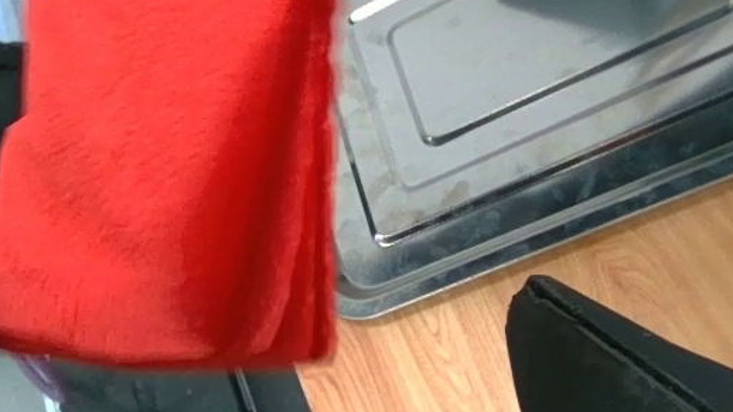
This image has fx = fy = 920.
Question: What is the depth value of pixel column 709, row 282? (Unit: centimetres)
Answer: around 44.5 centimetres

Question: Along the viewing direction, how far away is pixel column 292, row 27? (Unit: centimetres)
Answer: around 10.7 centimetres

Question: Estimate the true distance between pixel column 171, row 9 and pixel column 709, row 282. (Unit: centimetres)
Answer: around 38.2 centimetres

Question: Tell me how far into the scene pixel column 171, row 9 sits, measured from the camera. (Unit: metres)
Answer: around 0.114 metres

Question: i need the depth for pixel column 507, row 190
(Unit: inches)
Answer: around 19.6 inches

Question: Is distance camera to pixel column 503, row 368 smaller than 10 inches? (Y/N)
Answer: N

